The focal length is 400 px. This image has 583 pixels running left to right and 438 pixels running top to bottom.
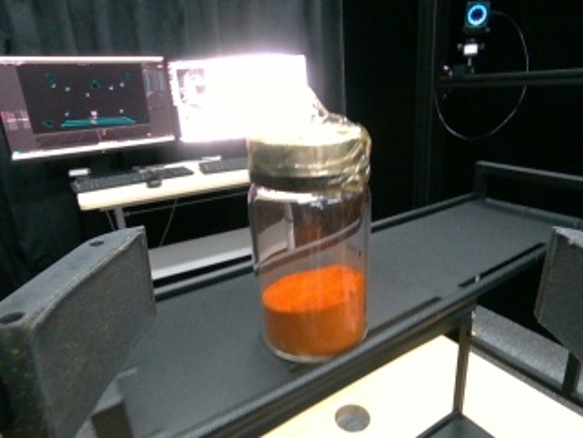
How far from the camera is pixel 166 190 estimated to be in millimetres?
1426

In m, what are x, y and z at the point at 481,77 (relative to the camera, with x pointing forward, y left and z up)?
(1.132, -0.556, 0.412)

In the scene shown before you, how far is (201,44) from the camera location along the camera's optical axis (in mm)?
2172

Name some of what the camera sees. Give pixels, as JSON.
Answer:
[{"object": "spice jar", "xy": [312, 247]}]

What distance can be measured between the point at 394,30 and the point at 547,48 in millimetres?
476

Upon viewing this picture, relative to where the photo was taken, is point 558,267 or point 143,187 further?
point 143,187

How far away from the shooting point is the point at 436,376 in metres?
0.559

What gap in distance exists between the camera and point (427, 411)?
19.77 inches

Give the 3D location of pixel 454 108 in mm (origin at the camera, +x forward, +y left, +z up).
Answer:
(1279, -536, 362)

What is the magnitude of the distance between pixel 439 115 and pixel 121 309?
1.355 metres

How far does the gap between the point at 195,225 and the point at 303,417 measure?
1454mm

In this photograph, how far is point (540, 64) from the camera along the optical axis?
1.074 m

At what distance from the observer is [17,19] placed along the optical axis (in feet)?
5.778

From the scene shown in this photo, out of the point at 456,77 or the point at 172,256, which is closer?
the point at 456,77

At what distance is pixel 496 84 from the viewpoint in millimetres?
1091

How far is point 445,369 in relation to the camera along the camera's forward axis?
1.872 feet

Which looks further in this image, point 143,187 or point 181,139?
point 181,139

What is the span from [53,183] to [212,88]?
2.828ft
